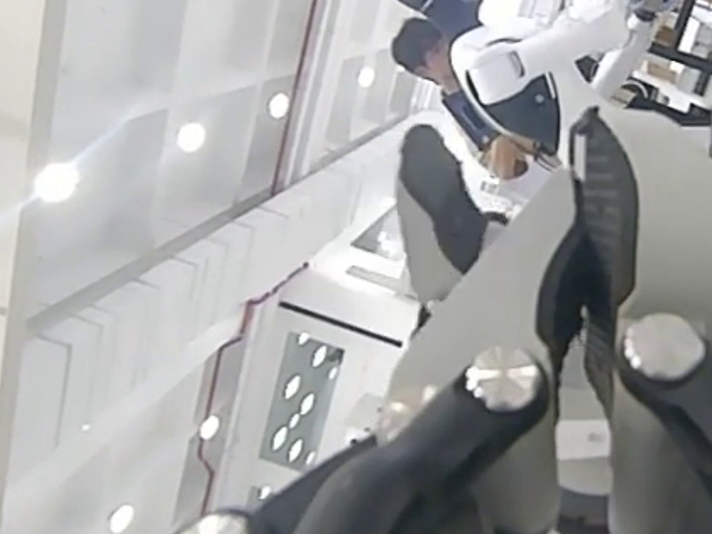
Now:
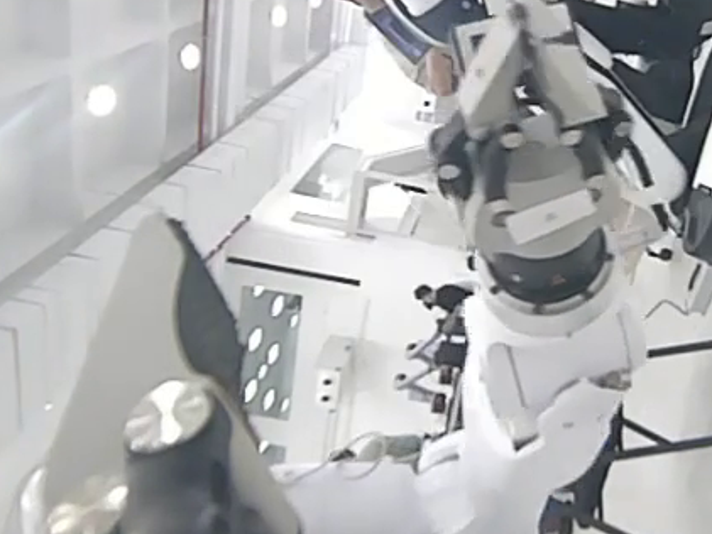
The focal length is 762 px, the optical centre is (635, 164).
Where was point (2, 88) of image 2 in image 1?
[105, 118]
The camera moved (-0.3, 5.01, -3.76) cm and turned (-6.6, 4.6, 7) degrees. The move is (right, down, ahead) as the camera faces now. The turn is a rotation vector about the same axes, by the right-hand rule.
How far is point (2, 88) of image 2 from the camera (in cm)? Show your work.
In image 1: (105, 118)
Lens distortion: small
Without the rotation = (105, 118) rotated by (6.6, -4.6, -7) degrees = (-4, 97)
Parallax in y = 97 - 88 = 9 px, too small to triangulate
Estimated depth ≈ 370.7 cm
